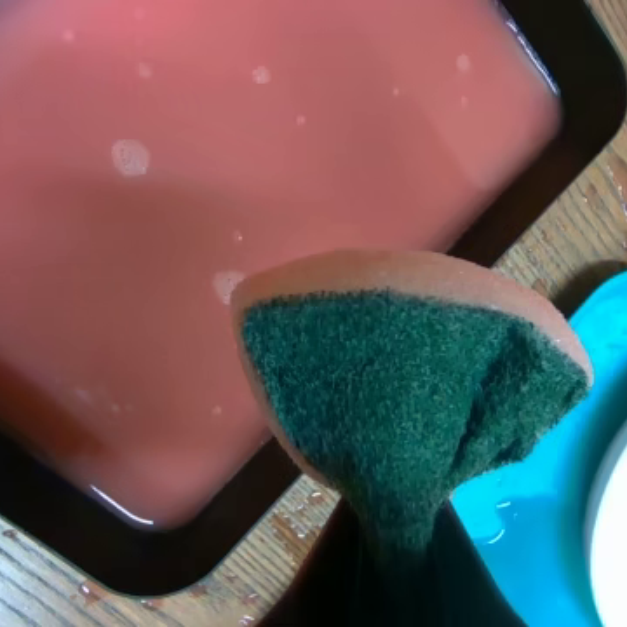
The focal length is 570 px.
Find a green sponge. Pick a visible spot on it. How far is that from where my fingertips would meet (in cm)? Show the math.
Where the fingertips would meet: at (386, 515), depth ~ 9.5 cm
Green sponge: at (418, 384), depth ~ 7.4 cm
Ahead = object depth - fingertip depth = 7.4 - 9.5 = -2.1 cm
Right of the fingertips ~ 0.4 cm
Down from the fingertips ~ -2.5 cm
Distance = sqrt(ahead**2 + right**2 + down**2) = sqrt((-2.1)**2 + 0.4**2 + (-2.5)**2) = 3.3 cm
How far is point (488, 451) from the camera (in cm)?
7.9
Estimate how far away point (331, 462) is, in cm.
7.6
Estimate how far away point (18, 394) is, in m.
0.20
